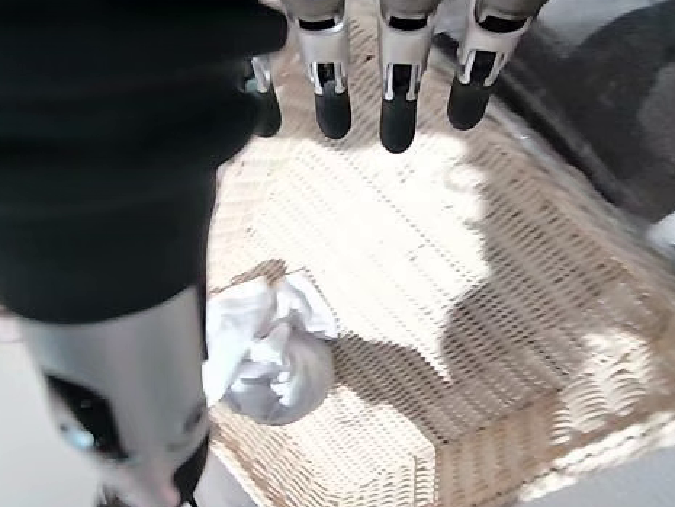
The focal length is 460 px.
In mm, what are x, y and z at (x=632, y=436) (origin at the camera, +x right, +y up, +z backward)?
(173, -107, -272)

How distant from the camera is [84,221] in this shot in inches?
2.19

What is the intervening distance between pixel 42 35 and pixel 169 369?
0.157 feet

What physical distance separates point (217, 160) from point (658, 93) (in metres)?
0.59

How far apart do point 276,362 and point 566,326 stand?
22.8 cm

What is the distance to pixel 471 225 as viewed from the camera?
0.34 metres

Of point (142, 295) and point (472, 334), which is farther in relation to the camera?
point (472, 334)

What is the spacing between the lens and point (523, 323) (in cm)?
34.5

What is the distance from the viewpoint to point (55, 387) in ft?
0.22

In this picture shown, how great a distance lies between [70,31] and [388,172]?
315 mm

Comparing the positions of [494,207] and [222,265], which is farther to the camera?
[222,265]

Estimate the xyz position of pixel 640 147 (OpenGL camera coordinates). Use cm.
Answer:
(34.8, 12.2, -52.6)

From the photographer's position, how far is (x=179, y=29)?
0.05m

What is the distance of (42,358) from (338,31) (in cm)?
11.3

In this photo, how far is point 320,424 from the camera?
464 millimetres

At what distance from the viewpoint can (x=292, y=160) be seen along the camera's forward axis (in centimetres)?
38.1

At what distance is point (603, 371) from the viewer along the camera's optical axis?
12.75 inches

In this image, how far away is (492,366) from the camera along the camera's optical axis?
1.200 ft

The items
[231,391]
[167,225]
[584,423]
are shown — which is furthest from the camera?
[231,391]

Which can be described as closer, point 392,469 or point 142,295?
point 142,295

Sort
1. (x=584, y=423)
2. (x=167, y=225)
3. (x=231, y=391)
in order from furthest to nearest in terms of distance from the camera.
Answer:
(x=231, y=391), (x=584, y=423), (x=167, y=225)

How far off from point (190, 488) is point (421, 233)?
288 mm

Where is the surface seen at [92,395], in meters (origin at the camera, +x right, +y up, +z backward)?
(-0.036, -0.021, -0.068)
